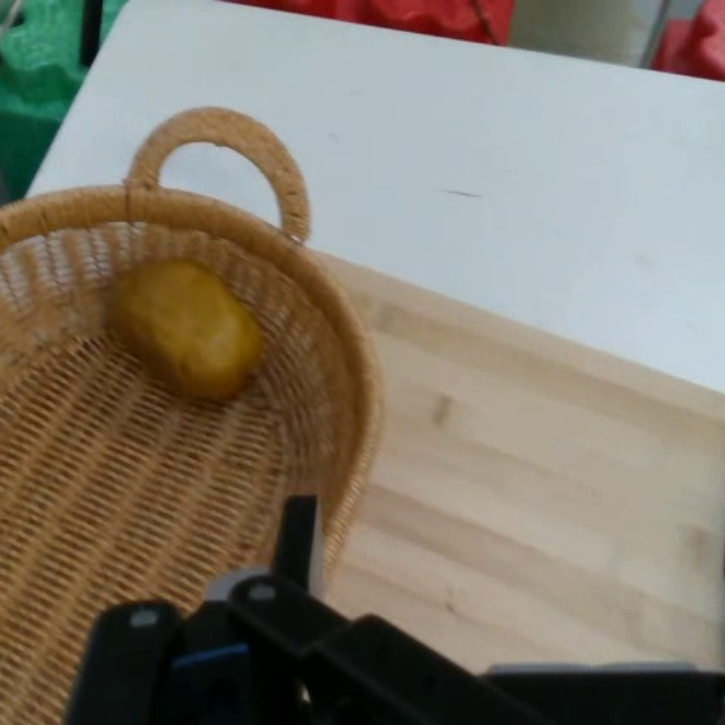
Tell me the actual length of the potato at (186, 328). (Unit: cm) 9.1
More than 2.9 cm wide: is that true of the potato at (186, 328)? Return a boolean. True
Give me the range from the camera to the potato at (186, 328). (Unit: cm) 48.1
